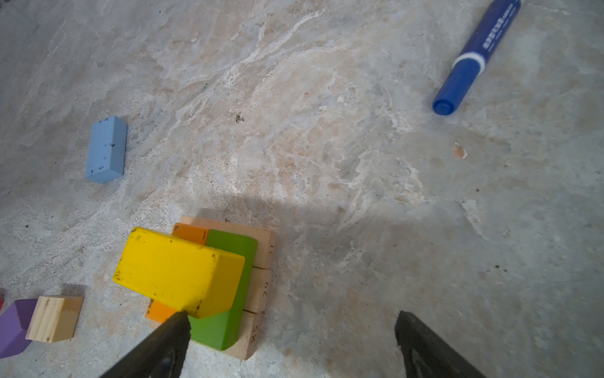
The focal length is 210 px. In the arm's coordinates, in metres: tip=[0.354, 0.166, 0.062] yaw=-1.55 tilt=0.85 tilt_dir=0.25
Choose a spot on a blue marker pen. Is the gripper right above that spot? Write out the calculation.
Blue marker pen: pixel (472, 59)
Spot straight below the gripper: (306, 313)
Offset right in the image ≈ 0.120 m
Offset up in the image ≈ 0.148 m
Image right, in the arm's axes = (cos(yaw), sin(yaw)) = (cos(-1.55), sin(-1.55)) = (0.021, -1.000)
Image up, in the arm's axes = (-sin(yaw), cos(yaw)) = (1.000, 0.021)
Move = offset right * image right + offset up * image up = 0.120 * (0.021, -1.000) + 0.148 * (1.000, 0.021) = (0.151, -0.117) m
New position = tip + move = (0.354, 0.166) + (0.151, -0.117) = (0.505, 0.049) m
Distance to move = sqrt(0.151^2 + (-0.117)^2) = 0.191 m
Lined up (within 0.02 m)? 0.191 >= 0.02, so no
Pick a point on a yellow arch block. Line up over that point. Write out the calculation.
Yellow arch block: pixel (187, 274)
Spot straight below the gripper: (306, 313)
Offset right in the image ≈ -0.047 m
Offset up in the image ≈ 0.021 m
Image right, in the arm's axes = (cos(yaw), sin(yaw)) = (cos(-1.55), sin(-1.55)) = (0.021, -1.000)
Image up, in the arm's axes = (-sin(yaw), cos(yaw)) = (1.000, 0.021)
Move = offset right * image right + offset up * image up = -0.047 * (0.021, -1.000) + 0.021 * (1.000, 0.021) = (0.020, 0.047) m
New position = tip + move = (0.354, 0.166) + (0.020, 0.047) = (0.374, 0.213) m
Distance to move = sqrt(0.020^2 + 0.047^2) = 0.051 m
Lined up already (within 0.02 m)? 0.051 >= 0.02, so no
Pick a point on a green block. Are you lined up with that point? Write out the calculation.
Green block: pixel (215, 331)
Spot straight below the gripper: (306, 313)
Offset right in the image ≈ -0.047 m
Offset up in the image ≈ -0.006 m
Image right, in the arm's axes = (cos(yaw), sin(yaw)) = (cos(-1.55), sin(-1.55)) = (0.021, -1.000)
Image up, in the arm's axes = (-sin(yaw), cos(yaw)) = (1.000, 0.021)
Move = offset right * image right + offset up * image up = -0.047 * (0.021, -1.000) + (-0.006) * (1.000, 0.021) = (-0.007, 0.047) m
New position = tip + move = (0.354, 0.166) + (-0.007, 0.047) = (0.347, 0.213) m
Distance to move = sqrt((-0.007)^2 + 0.047^2) = 0.048 m
Lined up (within 0.02 m)? 0.048 >= 0.02, so no
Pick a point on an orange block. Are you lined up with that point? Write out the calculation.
Orange block: pixel (193, 234)
Spot straight below the gripper: (306, 313)
Offset right in the image ≈ -0.069 m
Offset up in the image ≈ 0.046 m
Image right, in the arm's axes = (cos(yaw), sin(yaw)) = (cos(-1.55), sin(-1.55)) = (0.021, -1.000)
Image up, in the arm's axes = (-sin(yaw), cos(yaw)) = (1.000, 0.021)
Move = offset right * image right + offset up * image up = -0.069 * (0.021, -1.000) + 0.046 * (1.000, 0.021) = (0.045, 0.070) m
New position = tip + move = (0.354, 0.166) + (0.045, 0.070) = (0.399, 0.236) m
Distance to move = sqrt(0.045^2 + 0.070^2) = 0.083 m
Lined up (within 0.02 m)? 0.083 >= 0.02, so no
